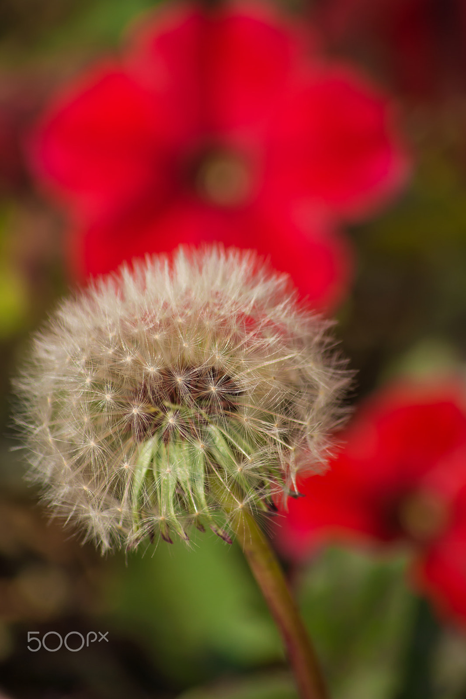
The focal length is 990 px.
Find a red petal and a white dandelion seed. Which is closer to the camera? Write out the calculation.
Red petal: at (337, 144), depth ~ 18.4 cm
White dandelion seed: at (178, 396), depth ~ 11.6 cm
Depths: 11.6 < 18.4
Closer to the camera: white dandelion seed
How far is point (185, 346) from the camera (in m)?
0.119
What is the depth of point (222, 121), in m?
0.191
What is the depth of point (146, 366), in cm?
11.9
